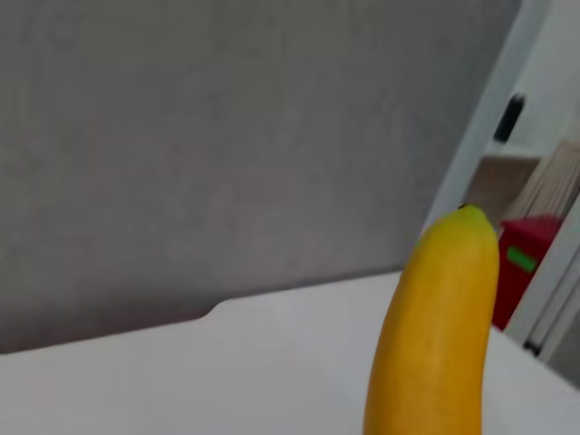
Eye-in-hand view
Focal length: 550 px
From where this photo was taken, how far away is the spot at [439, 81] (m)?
0.693 m
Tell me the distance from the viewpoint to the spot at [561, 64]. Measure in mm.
1956 mm
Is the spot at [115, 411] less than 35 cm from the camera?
no
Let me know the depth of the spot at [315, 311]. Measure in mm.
699 mm
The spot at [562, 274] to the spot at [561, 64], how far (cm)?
122.6 cm
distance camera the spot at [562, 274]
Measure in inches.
40.2 in
